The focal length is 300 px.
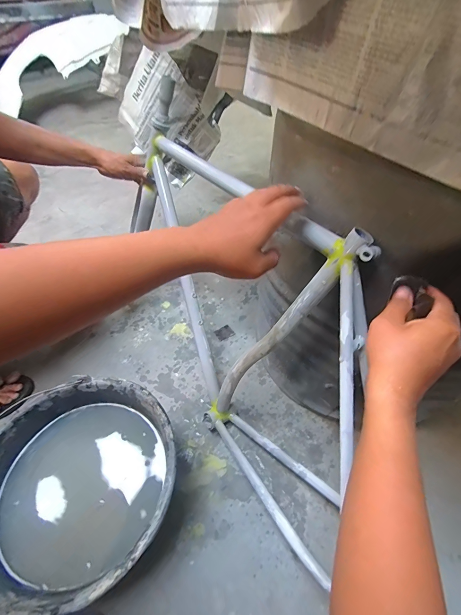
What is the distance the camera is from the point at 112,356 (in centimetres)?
83.7

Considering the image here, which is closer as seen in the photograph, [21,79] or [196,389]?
[196,389]

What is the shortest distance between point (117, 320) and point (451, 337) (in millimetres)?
828

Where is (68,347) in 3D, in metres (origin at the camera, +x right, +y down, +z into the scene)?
(-0.458, 0.113, 0.855)

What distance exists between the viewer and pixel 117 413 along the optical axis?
0.65 metres

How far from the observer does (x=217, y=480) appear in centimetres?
63.0

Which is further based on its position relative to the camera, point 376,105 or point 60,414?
point 60,414

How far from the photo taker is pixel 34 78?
1.87 meters

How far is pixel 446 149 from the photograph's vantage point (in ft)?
0.88

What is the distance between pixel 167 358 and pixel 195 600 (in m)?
0.49

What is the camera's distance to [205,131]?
85.1 cm

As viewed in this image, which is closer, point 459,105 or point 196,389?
point 459,105

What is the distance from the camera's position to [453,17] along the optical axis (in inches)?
8.92

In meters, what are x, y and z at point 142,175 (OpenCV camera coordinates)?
(-0.201, -0.303, 0.694)

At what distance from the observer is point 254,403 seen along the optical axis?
73.4 centimetres

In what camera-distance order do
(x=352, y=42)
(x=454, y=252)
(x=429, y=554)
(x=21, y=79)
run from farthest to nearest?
(x=21, y=79)
(x=454, y=252)
(x=352, y=42)
(x=429, y=554)

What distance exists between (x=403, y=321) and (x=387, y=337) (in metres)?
0.03

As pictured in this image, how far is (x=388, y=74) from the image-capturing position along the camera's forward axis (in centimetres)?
27.1

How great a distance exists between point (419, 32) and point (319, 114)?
0.10 m

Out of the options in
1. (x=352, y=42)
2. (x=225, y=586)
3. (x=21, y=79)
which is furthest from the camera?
(x=21, y=79)

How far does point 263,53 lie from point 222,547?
2.496 feet

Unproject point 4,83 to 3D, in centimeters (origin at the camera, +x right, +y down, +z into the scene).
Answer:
(-139.1, -137.6, 185.9)

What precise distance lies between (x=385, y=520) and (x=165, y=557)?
18.33 inches
